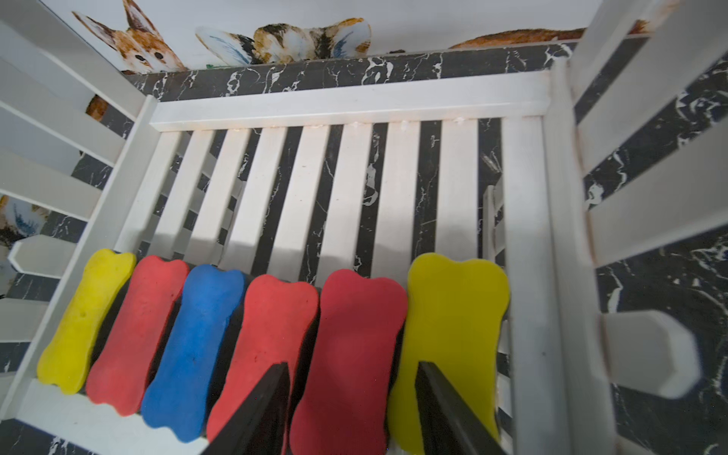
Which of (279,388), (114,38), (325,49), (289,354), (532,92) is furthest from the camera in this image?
(114,38)

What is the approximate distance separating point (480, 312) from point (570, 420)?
4.8cm

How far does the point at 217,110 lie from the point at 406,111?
13.9 cm

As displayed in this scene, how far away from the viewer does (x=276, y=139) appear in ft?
0.582

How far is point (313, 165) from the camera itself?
0.164m

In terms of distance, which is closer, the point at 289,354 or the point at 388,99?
the point at 289,354

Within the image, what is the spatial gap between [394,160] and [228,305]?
11.5cm

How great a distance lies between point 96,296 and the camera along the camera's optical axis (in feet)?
0.478

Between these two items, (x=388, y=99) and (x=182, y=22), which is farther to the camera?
(x=182, y=22)

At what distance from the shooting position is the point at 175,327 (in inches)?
4.94

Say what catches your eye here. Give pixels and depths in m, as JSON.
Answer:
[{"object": "red foam-topped eraser", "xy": [355, 315], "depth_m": 0.107}]

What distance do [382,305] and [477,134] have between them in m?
0.106

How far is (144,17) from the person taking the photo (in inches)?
17.02

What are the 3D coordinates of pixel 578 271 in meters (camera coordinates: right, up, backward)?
(0.088, -0.015, -0.099)

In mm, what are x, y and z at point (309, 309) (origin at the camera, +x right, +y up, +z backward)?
(-19, -33, -113)

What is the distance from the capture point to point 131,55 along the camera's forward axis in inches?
20.00

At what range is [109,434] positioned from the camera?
0.128 m

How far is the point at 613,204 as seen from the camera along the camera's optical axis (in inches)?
3.67
